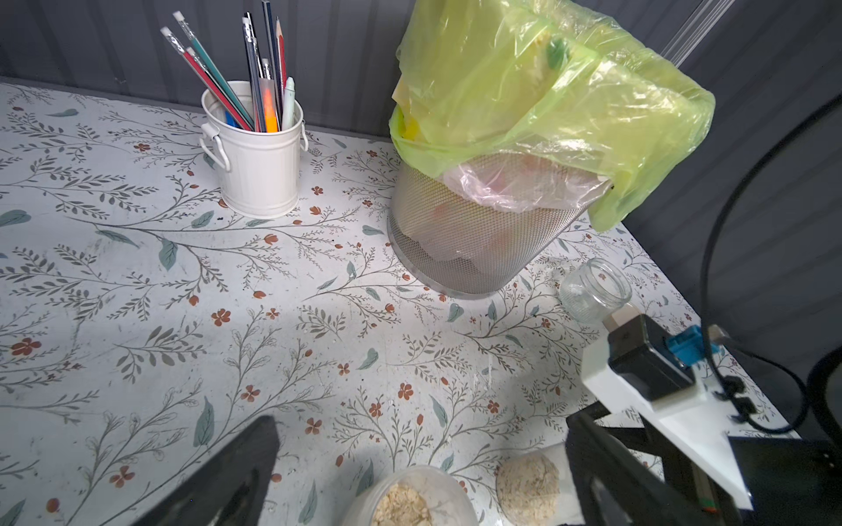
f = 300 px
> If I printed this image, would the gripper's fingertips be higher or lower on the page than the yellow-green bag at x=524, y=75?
Lower.
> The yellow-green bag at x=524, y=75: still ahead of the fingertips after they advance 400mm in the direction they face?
Nope.
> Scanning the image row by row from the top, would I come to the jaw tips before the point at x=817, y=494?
Yep.
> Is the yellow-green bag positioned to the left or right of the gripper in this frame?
Right.
